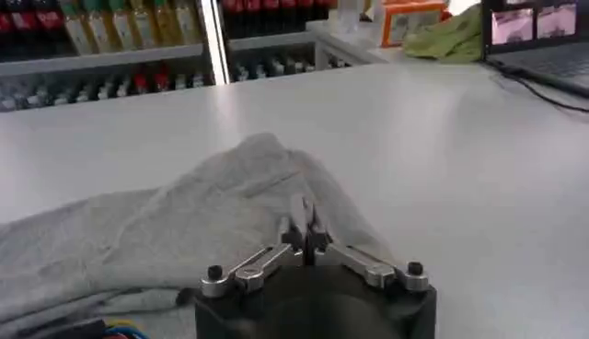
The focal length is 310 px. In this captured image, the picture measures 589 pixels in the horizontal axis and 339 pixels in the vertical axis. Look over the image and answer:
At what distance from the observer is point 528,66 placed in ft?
1.543

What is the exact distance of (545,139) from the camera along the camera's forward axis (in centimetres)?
30.5

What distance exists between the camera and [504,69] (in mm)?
485

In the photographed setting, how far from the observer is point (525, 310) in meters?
0.164

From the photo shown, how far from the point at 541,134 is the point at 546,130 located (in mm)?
14

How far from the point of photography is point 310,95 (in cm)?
42.5

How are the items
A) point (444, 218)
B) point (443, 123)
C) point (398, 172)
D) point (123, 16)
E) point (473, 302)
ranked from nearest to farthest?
1. point (473, 302)
2. point (444, 218)
3. point (398, 172)
4. point (443, 123)
5. point (123, 16)

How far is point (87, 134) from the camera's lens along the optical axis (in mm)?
369

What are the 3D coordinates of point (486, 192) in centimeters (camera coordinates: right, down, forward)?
(15.0, 1.4, 24.0)

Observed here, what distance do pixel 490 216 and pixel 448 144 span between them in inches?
3.99

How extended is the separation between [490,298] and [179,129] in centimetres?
34.2

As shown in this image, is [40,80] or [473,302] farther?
[40,80]

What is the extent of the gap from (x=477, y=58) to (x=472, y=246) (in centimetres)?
48.9

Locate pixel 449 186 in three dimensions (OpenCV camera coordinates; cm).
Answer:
(12.4, 0.9, 24.8)

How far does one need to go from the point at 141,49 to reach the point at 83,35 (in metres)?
0.181

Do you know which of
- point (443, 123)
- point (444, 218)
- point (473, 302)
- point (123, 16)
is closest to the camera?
point (473, 302)

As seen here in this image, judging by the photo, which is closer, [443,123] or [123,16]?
[443,123]

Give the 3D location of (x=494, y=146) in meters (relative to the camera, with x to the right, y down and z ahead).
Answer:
(0.193, -0.028, 0.296)

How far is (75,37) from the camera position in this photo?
1.030 meters

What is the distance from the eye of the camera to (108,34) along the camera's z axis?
1053 mm

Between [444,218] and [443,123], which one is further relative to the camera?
[443,123]

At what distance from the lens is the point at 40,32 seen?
1.030m

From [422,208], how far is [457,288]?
6.7cm
